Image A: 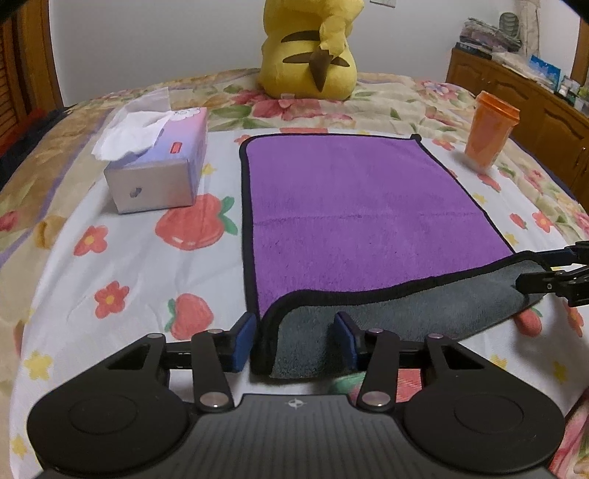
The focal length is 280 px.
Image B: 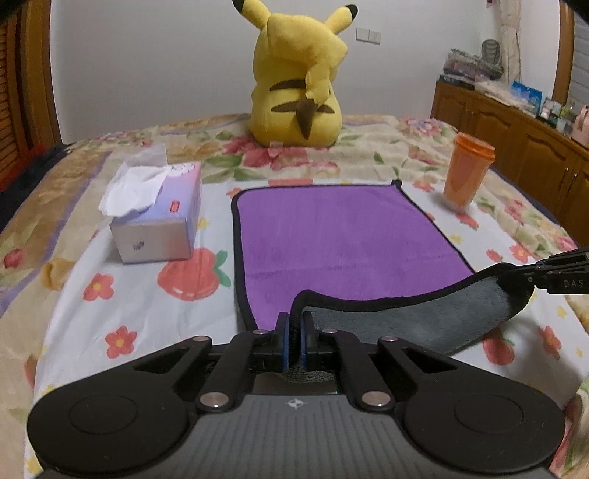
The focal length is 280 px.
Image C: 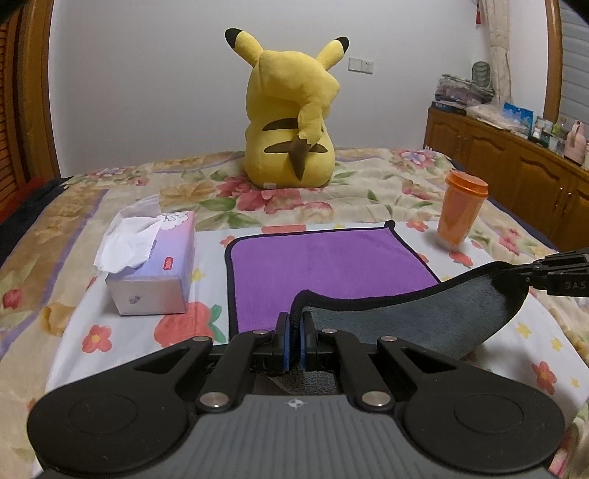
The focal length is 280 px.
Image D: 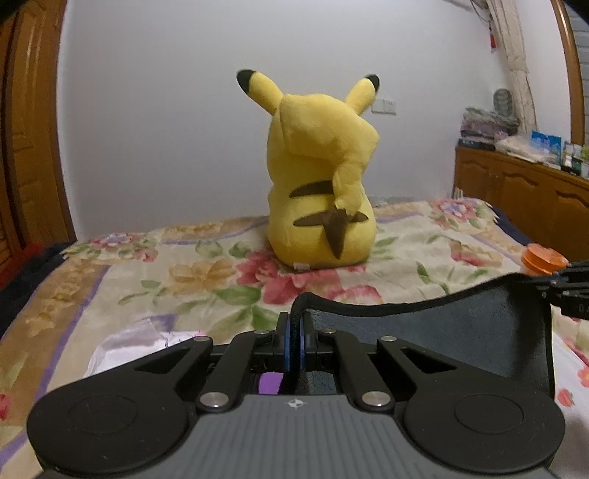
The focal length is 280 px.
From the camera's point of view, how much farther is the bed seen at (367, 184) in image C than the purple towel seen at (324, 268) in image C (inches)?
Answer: That's about 13.5 inches.
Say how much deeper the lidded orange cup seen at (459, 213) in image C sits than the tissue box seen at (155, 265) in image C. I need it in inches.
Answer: The lidded orange cup seen at (459, 213) in image C sits 5.4 inches further back.
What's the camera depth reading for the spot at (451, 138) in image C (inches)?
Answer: That's 58.2 inches.
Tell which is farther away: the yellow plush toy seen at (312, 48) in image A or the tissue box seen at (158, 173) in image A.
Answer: Farther: the yellow plush toy
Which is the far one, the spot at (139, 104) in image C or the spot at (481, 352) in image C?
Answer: Looks like the spot at (139, 104) in image C.
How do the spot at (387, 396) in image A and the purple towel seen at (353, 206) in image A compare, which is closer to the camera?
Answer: The spot at (387, 396) in image A, by the look of it.
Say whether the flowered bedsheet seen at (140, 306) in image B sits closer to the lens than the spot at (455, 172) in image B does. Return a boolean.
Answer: True
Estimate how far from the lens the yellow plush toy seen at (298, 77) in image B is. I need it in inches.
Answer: Somewhere near 21.0 inches.
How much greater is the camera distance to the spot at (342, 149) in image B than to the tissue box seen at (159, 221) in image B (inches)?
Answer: Looks like 14.8 inches.
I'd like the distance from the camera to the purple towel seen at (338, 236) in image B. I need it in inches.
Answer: 13.2 inches or so.
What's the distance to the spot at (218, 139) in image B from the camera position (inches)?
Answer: 26.2 inches from the camera.
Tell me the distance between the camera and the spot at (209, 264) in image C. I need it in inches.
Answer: Estimated at 14.3 inches.
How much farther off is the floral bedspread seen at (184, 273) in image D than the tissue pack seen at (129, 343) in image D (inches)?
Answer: The floral bedspread seen at (184, 273) in image D is farther by 12.8 inches.
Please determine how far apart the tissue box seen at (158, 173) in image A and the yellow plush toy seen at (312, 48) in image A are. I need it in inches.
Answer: That's roughly 18.3 inches.
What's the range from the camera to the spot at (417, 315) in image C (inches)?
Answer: 8.2 inches or so.
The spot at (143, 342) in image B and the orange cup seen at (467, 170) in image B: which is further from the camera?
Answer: The orange cup seen at (467, 170) in image B is deeper.
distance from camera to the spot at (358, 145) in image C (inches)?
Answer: Approximately 66.4 inches.
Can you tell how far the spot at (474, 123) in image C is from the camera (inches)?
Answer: Maybe 49.1 inches.
